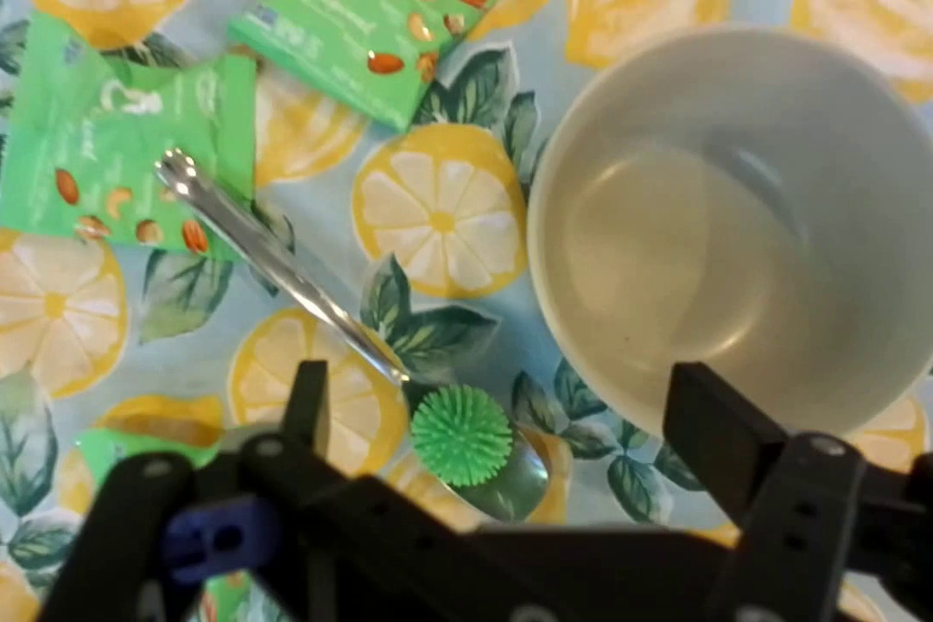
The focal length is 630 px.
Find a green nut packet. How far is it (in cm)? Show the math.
Pixel: (124, 138)
Edges: (117, 243), (144, 66)
Apparent size = √((144 - 117)² + (243 - 66)²) = 179 px
True size ≈ 7.6 cm
Depth = focal length × true size / apparent size = 630 × 7.6 / 179 = 26.7 cm
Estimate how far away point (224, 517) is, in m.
0.111
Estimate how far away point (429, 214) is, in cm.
27.5
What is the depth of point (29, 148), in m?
0.255
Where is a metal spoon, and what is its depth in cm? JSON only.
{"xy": [276, 263], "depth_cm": 26.7}
